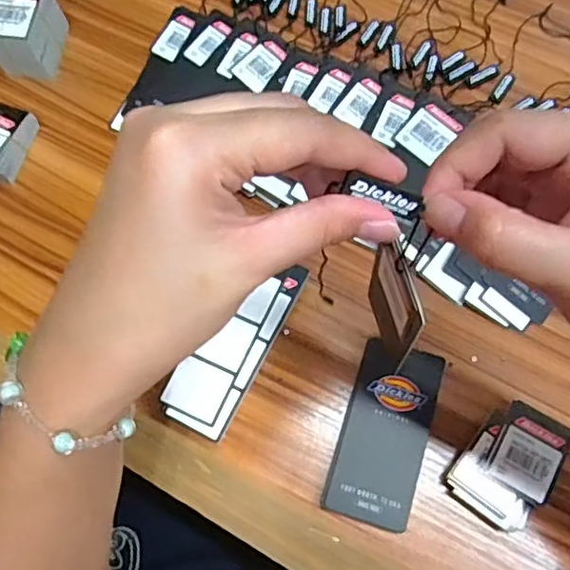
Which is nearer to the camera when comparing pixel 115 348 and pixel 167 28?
pixel 115 348

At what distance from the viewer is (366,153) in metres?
0.183

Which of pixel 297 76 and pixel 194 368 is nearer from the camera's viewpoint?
pixel 194 368

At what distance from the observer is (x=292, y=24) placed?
0.476m

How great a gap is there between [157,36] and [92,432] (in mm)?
373

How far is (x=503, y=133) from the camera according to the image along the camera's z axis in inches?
7.32

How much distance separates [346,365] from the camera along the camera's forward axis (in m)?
0.385

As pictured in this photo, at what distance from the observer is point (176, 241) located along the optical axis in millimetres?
169

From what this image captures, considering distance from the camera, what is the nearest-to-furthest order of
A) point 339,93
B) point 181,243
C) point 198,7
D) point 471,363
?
point 181,243 < point 471,363 < point 339,93 < point 198,7

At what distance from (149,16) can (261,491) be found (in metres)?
0.377

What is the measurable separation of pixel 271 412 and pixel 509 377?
0.155 meters

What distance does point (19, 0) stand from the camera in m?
0.426

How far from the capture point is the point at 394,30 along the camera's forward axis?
468mm

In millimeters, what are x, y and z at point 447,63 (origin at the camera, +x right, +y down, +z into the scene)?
(125, -171, 455)

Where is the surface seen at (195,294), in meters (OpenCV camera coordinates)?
(-0.027, 0.003, 0.176)

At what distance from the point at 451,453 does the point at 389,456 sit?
0.041 meters

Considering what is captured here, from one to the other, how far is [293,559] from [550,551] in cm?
15.1

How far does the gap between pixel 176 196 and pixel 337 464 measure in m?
0.241

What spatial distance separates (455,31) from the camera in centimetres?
46.2

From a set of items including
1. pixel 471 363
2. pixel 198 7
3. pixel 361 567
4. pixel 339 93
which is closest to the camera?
pixel 361 567

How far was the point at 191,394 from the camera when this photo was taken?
1.146ft

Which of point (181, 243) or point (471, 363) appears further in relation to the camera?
point (471, 363)

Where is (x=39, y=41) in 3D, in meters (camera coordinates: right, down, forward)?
(-0.180, -0.179, 0.437)
